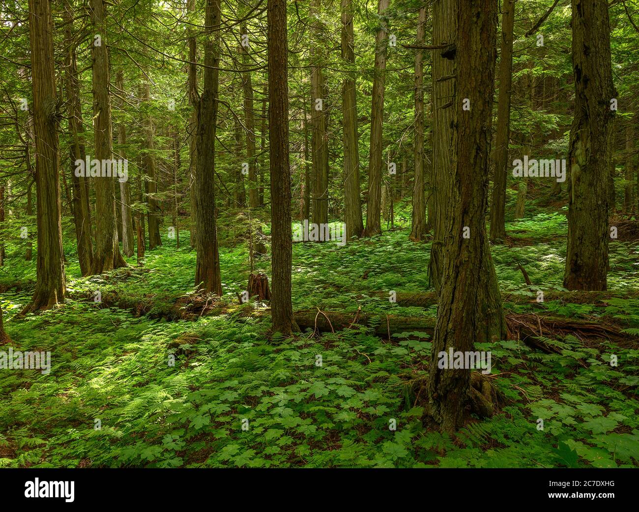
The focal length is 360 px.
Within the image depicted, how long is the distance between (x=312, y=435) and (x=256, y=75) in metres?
18.2

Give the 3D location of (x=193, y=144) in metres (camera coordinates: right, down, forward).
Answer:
(-4.19, -3.68, 11.82)

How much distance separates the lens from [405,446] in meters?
3.16

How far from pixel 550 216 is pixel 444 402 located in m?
16.8

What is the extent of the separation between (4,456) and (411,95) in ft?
57.3

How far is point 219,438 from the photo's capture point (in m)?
3.64

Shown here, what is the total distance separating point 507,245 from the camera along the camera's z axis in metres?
11.3

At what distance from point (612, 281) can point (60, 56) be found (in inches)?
648

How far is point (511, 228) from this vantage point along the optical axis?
15.0m

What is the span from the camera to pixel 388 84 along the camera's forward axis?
55.0ft

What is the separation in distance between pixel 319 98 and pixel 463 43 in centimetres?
1262

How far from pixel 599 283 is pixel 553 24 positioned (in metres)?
8.78

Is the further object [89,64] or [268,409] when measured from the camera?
[89,64]

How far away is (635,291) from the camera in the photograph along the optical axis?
6055mm

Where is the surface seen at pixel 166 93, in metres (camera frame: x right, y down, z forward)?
(-5.98, -6.32, 13.88)

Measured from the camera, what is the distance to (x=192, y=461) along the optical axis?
134 inches

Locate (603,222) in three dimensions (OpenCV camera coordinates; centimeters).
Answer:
(487, -57, 609)

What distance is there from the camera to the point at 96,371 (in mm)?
5766

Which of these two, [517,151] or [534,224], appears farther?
[517,151]

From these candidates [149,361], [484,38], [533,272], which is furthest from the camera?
[533,272]

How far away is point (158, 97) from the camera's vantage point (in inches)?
635

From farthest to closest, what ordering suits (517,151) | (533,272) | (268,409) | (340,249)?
(517,151), (340,249), (533,272), (268,409)
